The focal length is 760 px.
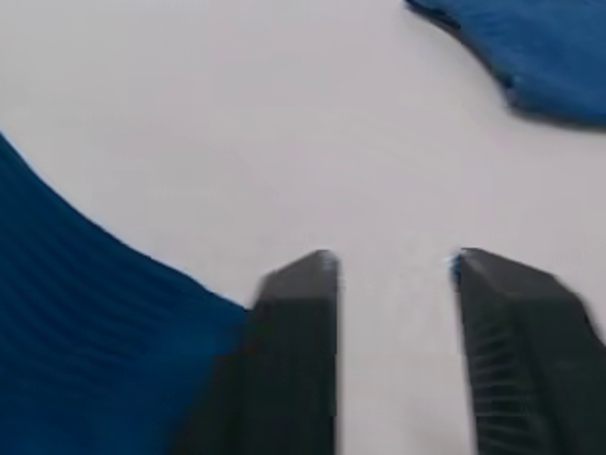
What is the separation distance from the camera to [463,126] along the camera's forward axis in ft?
0.674

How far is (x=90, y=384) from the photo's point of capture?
0.134 meters

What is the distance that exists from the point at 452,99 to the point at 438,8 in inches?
1.95

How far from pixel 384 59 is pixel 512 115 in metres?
0.042

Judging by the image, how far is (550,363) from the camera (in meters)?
0.068

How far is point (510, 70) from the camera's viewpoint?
218 millimetres

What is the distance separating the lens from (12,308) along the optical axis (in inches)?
5.56

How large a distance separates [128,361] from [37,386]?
0.051ft

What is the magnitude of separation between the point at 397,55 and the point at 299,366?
17.4 centimetres

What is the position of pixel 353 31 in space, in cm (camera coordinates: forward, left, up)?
(23.4, -1.6, 6.1)

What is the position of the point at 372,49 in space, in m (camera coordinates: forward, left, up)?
(0.228, -0.021, 0.054)

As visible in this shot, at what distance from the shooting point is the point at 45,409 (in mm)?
131

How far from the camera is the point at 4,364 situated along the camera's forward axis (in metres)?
0.135

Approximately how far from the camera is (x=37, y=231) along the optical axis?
0.501 feet

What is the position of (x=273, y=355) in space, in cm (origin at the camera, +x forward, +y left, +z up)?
(7.1, 0.3, -1.2)

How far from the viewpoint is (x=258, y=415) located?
0.065 m
